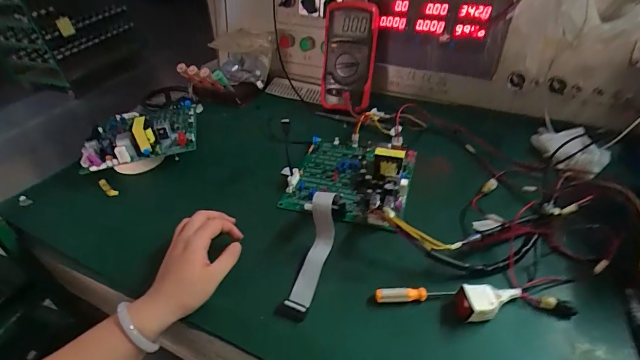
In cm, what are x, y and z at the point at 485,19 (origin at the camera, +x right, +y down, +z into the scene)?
(29.2, -28.2, 62.6)

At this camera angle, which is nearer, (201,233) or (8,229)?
(201,233)

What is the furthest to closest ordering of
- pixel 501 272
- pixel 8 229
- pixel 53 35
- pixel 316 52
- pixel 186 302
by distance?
pixel 53 35 > pixel 316 52 > pixel 8 229 > pixel 501 272 > pixel 186 302

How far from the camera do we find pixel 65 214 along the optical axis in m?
0.546

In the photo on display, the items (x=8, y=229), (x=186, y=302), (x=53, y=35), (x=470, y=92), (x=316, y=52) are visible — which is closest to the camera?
(x=186, y=302)

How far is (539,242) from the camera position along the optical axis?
0.439 metres

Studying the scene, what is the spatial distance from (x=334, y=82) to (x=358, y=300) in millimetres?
441

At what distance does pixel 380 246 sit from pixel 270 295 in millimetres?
151

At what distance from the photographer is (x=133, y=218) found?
20.71 inches

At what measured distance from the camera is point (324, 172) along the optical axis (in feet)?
1.891

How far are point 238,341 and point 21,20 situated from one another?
2.626m

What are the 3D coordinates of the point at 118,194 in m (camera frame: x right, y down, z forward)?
(-0.322, 0.024, 0.571)

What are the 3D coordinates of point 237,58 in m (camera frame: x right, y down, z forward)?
(-0.189, -0.279, 0.818)

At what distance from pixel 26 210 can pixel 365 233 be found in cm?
51.6

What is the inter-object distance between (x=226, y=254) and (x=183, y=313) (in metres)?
0.078

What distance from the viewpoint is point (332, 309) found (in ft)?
1.312

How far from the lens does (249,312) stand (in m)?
0.406

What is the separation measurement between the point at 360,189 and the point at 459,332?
0.762 ft

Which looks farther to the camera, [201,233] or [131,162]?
[131,162]

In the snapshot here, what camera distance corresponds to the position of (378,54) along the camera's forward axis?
29.90 inches

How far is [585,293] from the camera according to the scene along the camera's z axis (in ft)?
1.307

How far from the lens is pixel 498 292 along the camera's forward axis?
15.12 inches
